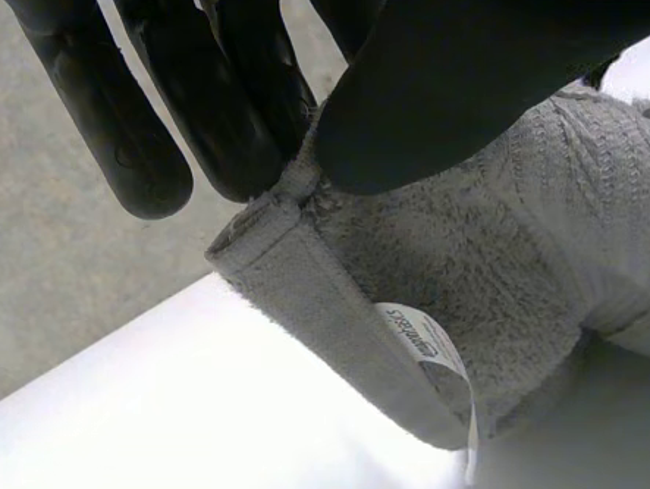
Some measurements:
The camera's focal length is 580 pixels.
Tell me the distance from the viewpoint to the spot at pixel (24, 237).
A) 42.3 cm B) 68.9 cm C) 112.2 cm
B
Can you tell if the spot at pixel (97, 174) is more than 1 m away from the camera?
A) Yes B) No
B
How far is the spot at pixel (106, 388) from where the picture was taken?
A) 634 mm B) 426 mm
A
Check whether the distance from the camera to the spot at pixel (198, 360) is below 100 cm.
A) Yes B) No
A
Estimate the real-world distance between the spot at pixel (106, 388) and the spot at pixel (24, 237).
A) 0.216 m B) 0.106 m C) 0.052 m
A
